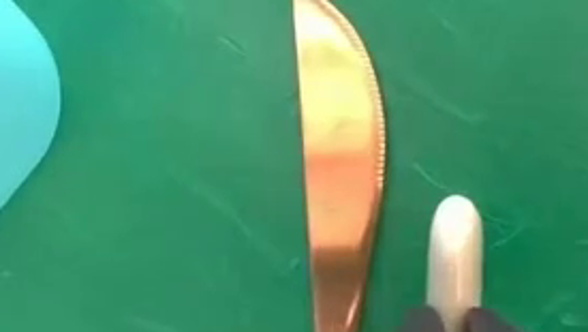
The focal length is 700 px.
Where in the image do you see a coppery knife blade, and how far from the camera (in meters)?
(341,168), 0.096 meters

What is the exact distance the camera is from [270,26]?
9.6 centimetres

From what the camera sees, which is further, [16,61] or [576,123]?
[16,61]

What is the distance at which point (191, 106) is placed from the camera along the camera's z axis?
0.101 meters

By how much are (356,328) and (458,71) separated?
37 mm

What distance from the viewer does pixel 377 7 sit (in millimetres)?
92

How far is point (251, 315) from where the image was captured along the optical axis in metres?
0.099

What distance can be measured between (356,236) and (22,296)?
5.2 centimetres

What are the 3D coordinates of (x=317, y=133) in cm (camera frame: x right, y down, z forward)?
(0.4, -0.4, 9.6)

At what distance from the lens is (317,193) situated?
0.097 metres

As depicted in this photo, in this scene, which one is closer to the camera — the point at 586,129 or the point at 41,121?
the point at 586,129

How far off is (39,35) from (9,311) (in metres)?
0.041

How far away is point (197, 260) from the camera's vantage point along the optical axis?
0.102m

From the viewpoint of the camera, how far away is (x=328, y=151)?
96mm

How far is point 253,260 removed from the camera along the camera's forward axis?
0.326ft

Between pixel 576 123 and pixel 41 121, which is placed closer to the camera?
pixel 576 123

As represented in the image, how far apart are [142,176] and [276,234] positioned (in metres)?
0.021

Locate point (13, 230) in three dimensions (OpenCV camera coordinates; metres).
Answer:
(-0.041, 0.010, 0.110)
